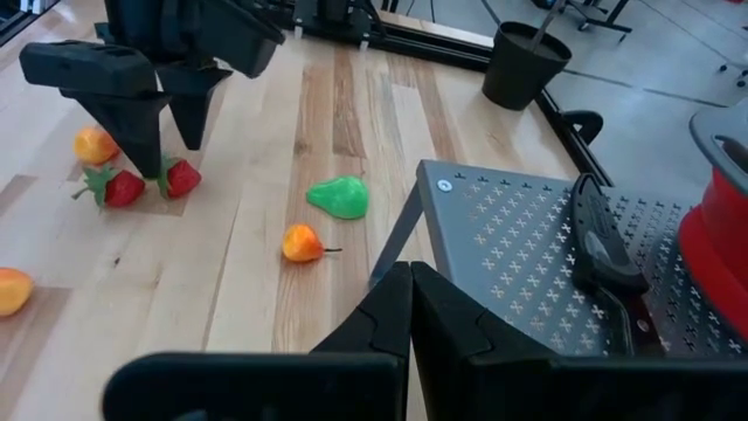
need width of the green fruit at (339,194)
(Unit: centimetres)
3.8

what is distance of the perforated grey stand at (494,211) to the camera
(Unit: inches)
8.8

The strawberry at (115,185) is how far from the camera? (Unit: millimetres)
303

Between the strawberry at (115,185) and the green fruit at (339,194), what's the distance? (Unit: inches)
7.3

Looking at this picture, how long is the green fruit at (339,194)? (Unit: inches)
2.3

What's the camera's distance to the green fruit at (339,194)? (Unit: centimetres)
36.9

